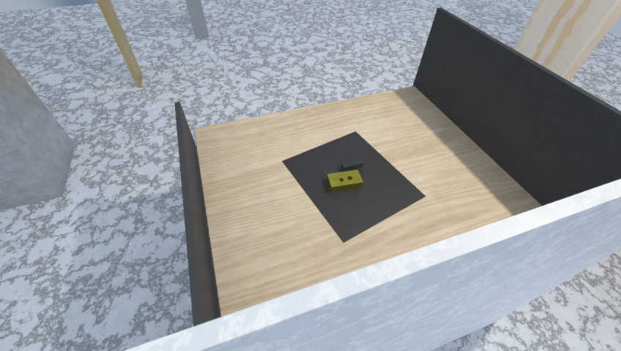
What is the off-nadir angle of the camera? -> 42°.
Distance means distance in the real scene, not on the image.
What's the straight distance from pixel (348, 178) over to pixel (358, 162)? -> 8.6 cm.
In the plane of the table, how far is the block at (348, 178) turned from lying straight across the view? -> 12°.
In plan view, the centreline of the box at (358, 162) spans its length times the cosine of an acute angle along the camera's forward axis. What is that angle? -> 67°.
